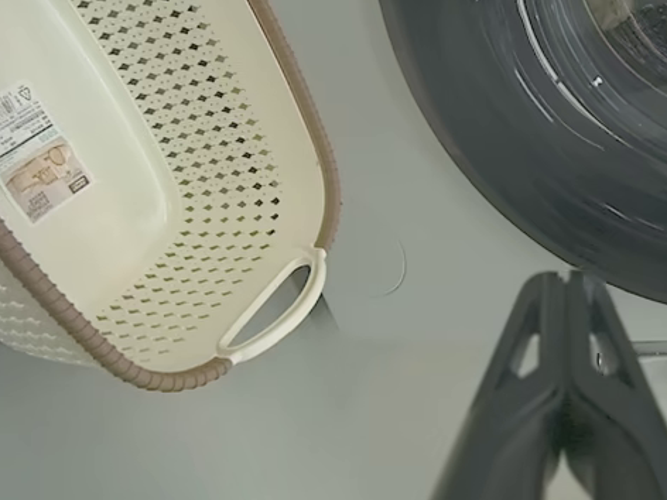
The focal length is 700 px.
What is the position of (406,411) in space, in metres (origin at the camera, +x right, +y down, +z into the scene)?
(0.090, 0.201, 0.884)

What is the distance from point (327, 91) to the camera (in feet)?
1.869

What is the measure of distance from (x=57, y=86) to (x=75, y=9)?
0.056 meters

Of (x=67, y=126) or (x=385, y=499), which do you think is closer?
(x=67, y=126)

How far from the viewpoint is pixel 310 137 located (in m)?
0.539

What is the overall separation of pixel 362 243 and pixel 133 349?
21.7 centimetres

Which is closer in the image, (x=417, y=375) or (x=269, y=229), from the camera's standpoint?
(x=269, y=229)

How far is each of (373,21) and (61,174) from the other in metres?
0.238

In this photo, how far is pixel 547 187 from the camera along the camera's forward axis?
1.518 ft

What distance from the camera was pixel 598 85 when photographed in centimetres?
45.6

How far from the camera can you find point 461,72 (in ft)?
1.477

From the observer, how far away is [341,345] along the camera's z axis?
787 mm

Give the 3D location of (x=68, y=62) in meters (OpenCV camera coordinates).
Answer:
(-0.181, -0.134, 0.554)

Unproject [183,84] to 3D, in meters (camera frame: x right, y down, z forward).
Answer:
(-0.107, -0.124, 0.559)

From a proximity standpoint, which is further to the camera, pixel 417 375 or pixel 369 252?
pixel 417 375

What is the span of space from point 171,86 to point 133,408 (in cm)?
24.3

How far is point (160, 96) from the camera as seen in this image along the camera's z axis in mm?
570

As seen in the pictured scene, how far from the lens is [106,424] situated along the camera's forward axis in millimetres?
577

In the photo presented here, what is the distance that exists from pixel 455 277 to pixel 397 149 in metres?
0.126

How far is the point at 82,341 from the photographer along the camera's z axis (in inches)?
15.90

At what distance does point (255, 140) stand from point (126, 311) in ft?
0.481
